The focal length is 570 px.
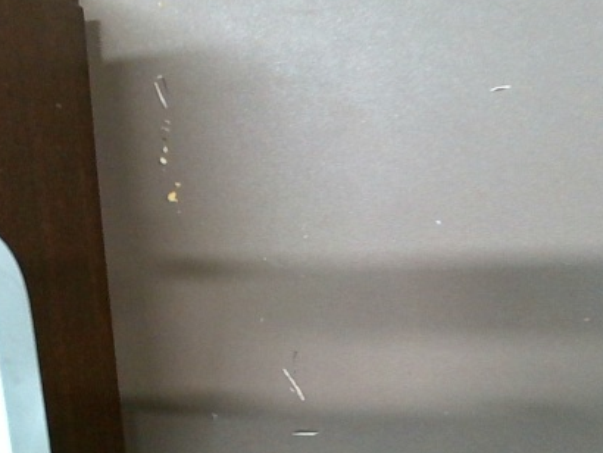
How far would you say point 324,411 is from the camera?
0.833ft

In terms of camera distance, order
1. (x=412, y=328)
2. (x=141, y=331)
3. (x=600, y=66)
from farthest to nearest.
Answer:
(x=141, y=331) → (x=412, y=328) → (x=600, y=66)

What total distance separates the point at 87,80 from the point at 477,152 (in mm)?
169

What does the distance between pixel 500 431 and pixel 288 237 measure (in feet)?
0.397

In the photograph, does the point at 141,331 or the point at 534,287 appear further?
the point at 141,331

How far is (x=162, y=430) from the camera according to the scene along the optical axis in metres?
0.270

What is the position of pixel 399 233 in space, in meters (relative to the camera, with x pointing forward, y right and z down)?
(0.239, 0.040, 0.003)

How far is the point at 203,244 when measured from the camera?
0.835 feet

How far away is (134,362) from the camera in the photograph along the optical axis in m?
0.267

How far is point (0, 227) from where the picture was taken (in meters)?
0.185

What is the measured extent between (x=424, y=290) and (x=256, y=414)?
96mm

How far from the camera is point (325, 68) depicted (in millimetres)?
235

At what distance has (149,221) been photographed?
10.14 inches

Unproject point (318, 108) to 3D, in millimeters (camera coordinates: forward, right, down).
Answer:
(238, 7, -48)

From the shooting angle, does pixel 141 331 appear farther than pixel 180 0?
Yes

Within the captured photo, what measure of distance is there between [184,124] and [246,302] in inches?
3.27

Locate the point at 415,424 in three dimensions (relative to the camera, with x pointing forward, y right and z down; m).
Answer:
(0.247, 0.049, 0.086)

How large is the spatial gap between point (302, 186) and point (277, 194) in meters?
0.011

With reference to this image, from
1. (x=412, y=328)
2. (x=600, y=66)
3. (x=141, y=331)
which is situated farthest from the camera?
(x=141, y=331)

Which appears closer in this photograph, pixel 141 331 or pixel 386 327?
pixel 386 327

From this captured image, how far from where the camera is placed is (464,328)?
239 mm

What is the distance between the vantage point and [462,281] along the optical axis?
0.236m

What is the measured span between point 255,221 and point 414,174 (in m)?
0.069
